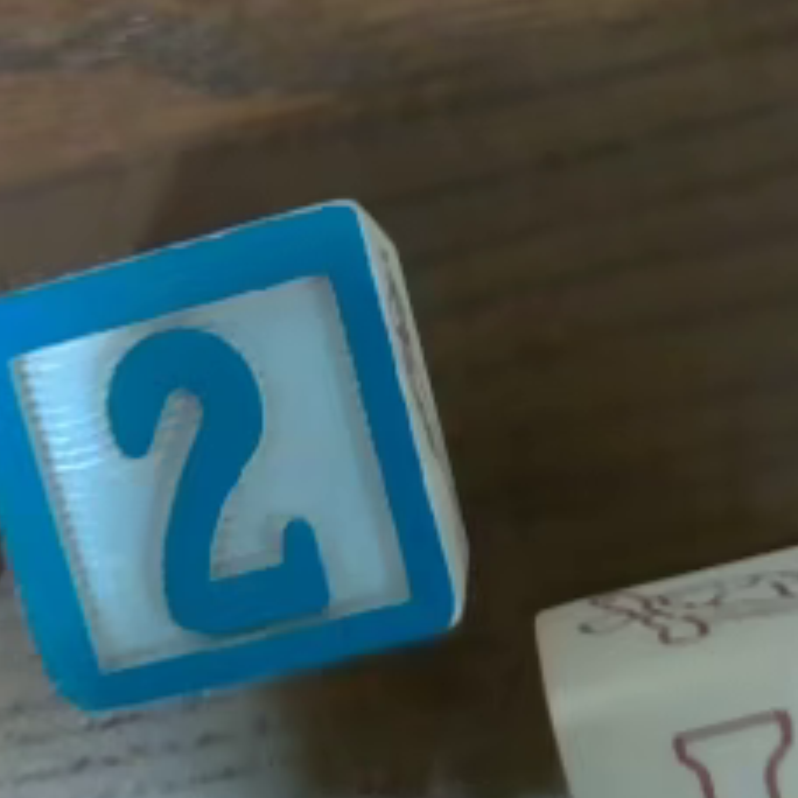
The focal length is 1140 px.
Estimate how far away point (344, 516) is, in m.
0.076
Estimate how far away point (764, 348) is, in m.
0.103
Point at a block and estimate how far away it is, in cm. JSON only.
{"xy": [197, 400], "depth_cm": 7.5}
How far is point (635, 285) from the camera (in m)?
0.103
